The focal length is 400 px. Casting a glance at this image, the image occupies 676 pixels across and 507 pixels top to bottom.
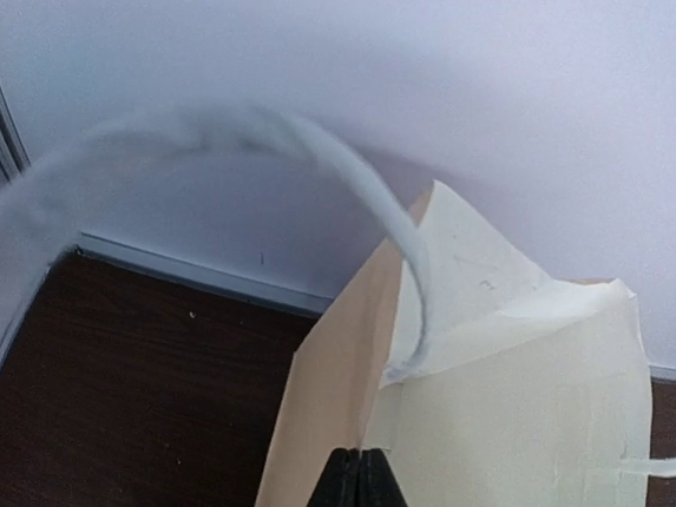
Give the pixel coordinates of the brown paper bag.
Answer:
(522, 414)

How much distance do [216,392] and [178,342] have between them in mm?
68

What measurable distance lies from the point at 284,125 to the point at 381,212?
10.4 centimetres

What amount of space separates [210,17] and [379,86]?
0.414 feet

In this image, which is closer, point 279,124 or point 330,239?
point 279,124

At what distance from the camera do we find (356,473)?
0.08 meters

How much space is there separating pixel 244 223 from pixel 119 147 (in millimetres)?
145

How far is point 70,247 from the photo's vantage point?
432 millimetres

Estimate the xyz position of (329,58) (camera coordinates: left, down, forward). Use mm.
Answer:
(6, -130, 243)

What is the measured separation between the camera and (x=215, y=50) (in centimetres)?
24.7

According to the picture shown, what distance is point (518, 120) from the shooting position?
0.25m

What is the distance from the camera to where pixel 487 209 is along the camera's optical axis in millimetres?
322

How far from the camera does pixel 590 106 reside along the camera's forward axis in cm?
22.8

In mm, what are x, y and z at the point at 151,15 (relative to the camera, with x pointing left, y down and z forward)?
(134, -169, 227)

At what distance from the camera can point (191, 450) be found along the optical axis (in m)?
0.33

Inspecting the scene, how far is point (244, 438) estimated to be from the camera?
1.136ft

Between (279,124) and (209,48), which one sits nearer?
(209,48)
